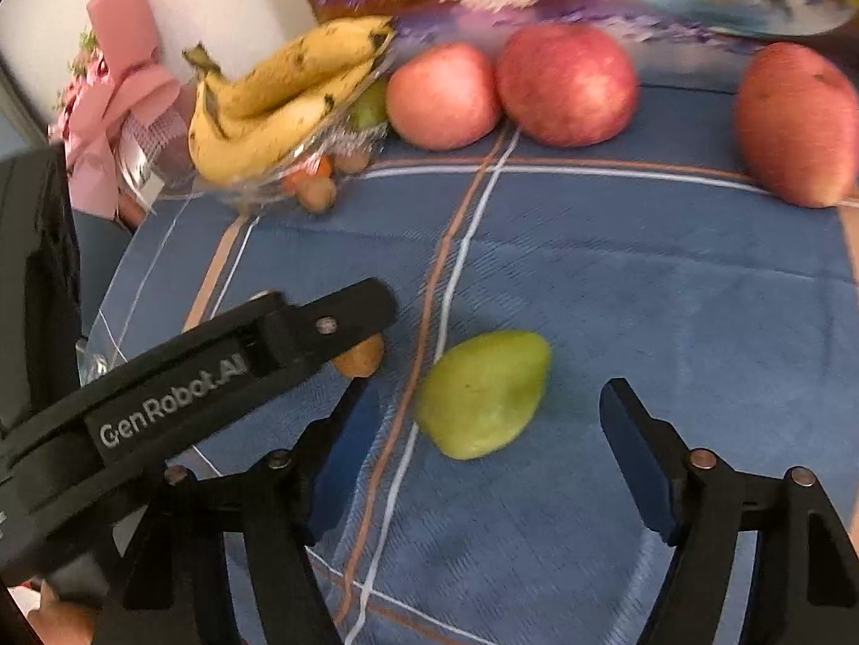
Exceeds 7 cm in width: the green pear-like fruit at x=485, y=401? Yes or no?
No.
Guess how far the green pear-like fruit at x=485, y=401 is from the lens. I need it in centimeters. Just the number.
11.8
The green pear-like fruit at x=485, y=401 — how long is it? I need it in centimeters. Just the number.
5.4
